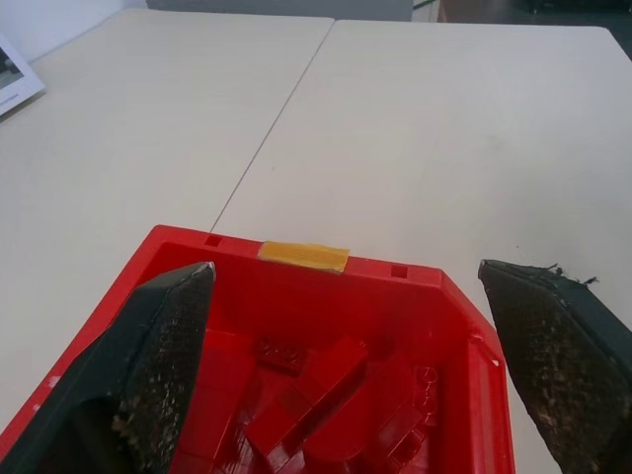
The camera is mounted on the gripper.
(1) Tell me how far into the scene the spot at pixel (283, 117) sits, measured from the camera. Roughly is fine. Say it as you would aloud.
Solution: seventeen inches
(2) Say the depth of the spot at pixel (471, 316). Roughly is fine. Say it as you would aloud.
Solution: seven inches
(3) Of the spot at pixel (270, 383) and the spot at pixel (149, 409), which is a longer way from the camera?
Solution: the spot at pixel (270, 383)
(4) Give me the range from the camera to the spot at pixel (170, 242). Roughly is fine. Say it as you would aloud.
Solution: eight inches
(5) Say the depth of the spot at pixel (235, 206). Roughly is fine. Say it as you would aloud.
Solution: thirteen inches
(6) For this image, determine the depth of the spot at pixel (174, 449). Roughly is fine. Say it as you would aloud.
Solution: three inches
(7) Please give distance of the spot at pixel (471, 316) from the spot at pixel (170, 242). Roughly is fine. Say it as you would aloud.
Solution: six inches
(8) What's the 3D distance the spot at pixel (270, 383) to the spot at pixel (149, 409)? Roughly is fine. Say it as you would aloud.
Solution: six inches
